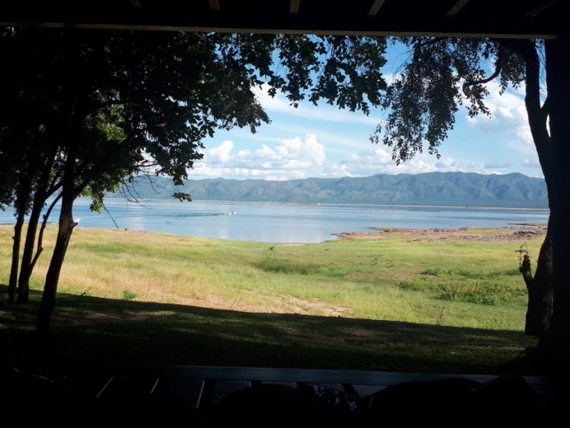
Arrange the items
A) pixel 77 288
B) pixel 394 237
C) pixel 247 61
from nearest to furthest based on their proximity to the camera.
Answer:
pixel 247 61 → pixel 77 288 → pixel 394 237

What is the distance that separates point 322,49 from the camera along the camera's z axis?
8.19 m

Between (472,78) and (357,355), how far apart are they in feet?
20.3

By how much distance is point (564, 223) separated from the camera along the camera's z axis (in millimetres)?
5428

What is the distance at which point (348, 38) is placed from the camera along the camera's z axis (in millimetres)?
8692

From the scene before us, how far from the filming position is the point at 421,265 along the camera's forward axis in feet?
111

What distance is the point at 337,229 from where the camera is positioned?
7646cm

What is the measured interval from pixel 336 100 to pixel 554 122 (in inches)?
131

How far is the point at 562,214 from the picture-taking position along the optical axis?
17.9 feet

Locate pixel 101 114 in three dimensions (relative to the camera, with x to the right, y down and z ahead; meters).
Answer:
(-4.31, -2.34, 12.80)

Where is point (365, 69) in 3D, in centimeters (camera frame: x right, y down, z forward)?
(125, -225, 873)

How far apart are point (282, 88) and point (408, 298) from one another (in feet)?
50.1

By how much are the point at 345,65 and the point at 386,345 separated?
460 centimetres

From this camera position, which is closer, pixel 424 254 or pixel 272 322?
pixel 272 322

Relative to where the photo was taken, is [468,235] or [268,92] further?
[468,235]

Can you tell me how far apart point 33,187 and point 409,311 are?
1217 centimetres

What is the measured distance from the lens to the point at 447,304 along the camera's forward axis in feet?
66.6

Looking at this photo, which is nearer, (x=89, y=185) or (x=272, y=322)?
(x=272, y=322)

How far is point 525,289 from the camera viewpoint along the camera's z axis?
2376 cm

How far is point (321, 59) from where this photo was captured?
8.46m

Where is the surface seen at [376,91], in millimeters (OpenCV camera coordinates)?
(1328, -1770, 8114)

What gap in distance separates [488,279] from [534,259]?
58.6ft

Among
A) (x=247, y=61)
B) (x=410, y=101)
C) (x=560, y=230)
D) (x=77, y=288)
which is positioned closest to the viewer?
(x=560, y=230)
